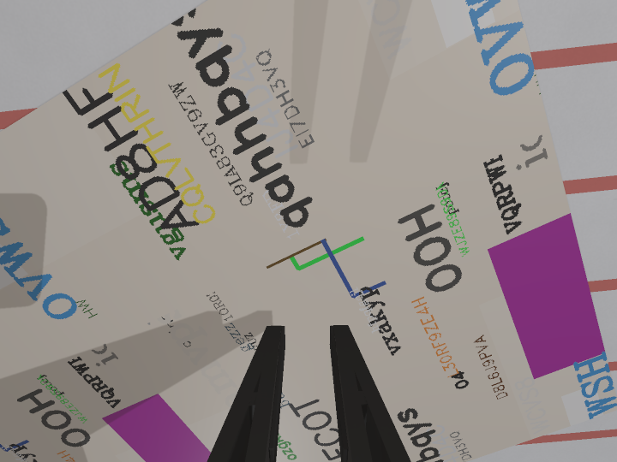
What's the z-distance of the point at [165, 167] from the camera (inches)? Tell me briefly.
Somewhere near 4 inches.
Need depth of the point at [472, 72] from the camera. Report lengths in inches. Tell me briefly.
That's 4 inches.
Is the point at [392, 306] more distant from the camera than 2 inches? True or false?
True.
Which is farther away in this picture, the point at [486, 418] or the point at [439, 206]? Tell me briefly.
The farther one is the point at [486, 418].
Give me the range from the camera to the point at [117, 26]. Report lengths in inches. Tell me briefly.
It's roughly 4 inches from the lens.
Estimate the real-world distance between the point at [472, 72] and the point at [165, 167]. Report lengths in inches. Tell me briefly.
~4 inches
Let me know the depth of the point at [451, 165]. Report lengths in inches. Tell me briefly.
The depth is 4 inches.
